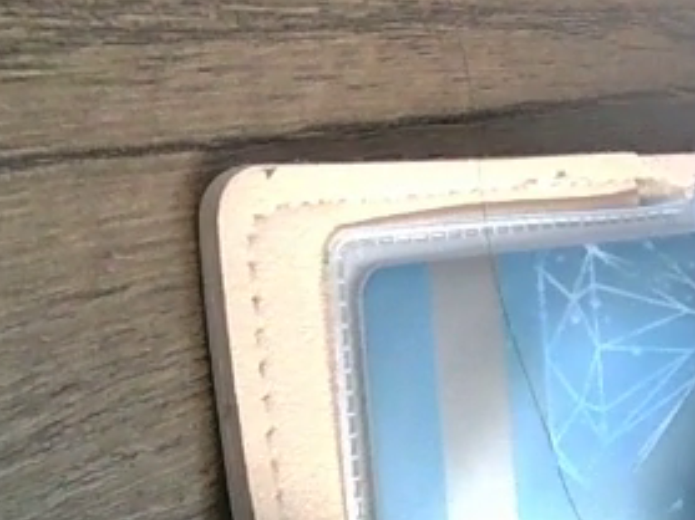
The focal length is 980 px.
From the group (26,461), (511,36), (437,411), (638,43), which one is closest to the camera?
(26,461)

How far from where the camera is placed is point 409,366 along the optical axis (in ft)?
0.310

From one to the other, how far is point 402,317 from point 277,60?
0.088 feet

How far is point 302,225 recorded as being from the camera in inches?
3.50

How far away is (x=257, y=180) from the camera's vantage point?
0.087m

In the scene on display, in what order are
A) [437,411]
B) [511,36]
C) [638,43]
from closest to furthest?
[437,411]
[511,36]
[638,43]

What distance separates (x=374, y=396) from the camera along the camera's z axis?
9.2 centimetres

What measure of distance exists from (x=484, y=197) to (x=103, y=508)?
0.051 m

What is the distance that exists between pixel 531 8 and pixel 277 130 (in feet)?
0.162

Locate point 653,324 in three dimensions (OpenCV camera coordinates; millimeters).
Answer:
(36, 8, 111)

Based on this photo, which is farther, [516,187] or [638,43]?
[638,43]

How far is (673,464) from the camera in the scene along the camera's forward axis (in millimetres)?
111

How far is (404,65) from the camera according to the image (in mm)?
108

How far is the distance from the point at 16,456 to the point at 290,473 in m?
0.024

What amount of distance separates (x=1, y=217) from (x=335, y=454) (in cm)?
3.6

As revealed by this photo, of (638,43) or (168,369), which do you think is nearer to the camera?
(168,369)

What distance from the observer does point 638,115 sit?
149mm

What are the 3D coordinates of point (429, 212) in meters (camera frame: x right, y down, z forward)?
(0.008, -0.005, 0.099)

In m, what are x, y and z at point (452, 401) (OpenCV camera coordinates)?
(0.011, 0.014, 0.097)

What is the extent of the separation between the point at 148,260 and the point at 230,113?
1.6 cm

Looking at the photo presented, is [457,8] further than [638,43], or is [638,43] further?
[638,43]

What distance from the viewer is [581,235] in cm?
10.9

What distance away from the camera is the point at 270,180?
0.288ft
